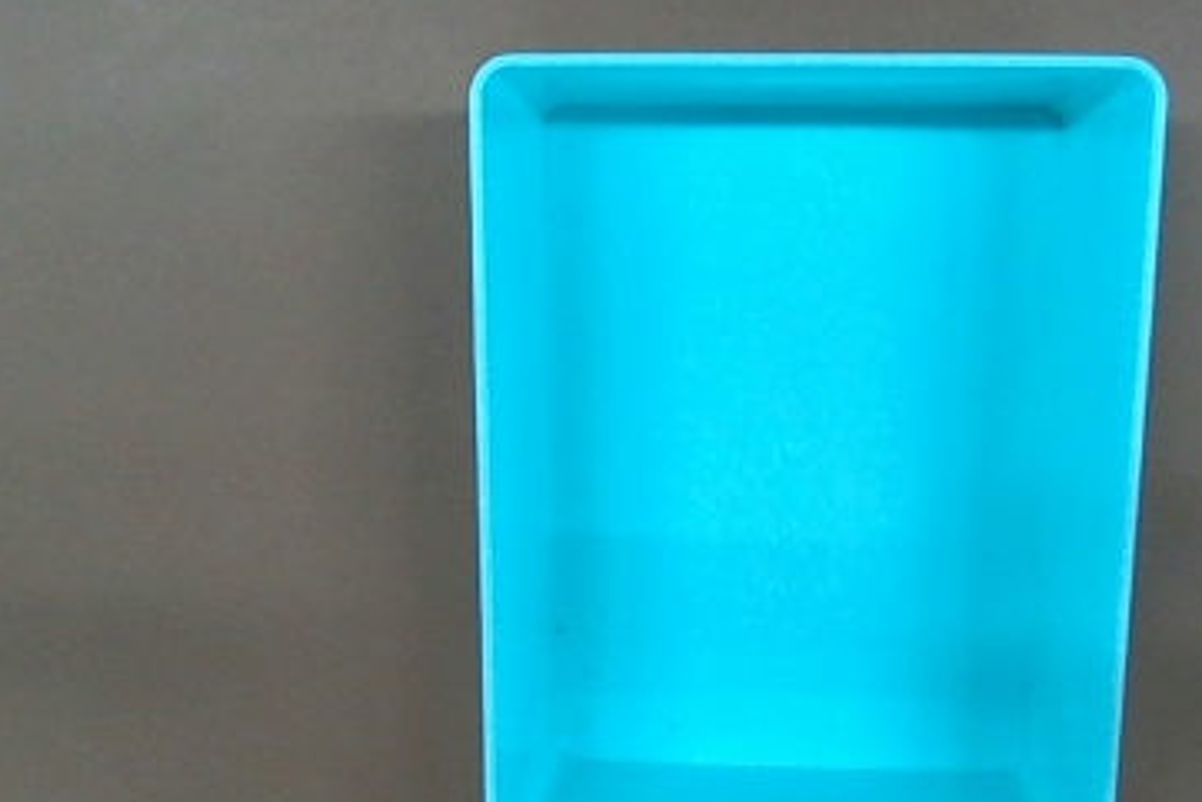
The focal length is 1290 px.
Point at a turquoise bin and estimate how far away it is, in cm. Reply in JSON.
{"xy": [814, 307], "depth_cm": 55.5}
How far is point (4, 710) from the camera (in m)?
0.614
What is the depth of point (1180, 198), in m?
0.541
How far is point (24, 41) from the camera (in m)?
0.556
